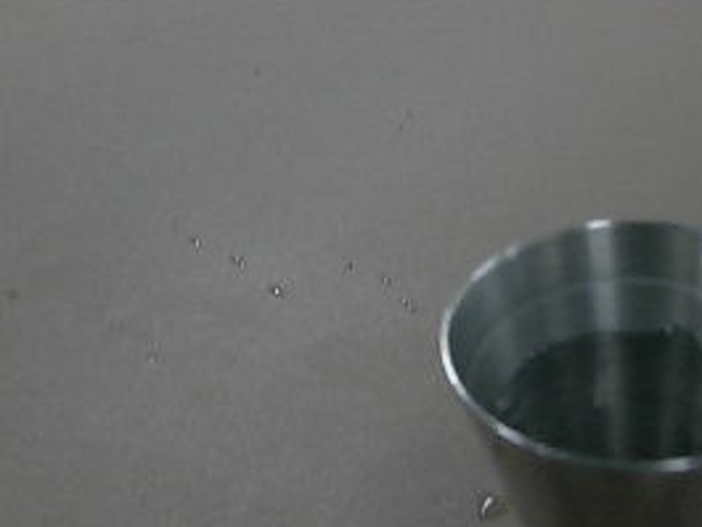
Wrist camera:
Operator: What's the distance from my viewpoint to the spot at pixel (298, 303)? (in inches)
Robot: 14.3 in.
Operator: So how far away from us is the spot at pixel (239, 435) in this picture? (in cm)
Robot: 32.1 cm.
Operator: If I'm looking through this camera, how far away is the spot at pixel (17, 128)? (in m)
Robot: 0.478 m.
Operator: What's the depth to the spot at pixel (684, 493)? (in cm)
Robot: 13.6 cm.
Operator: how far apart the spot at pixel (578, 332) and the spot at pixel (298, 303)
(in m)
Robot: 0.196 m.
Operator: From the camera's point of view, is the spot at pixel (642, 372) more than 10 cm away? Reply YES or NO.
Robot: YES.
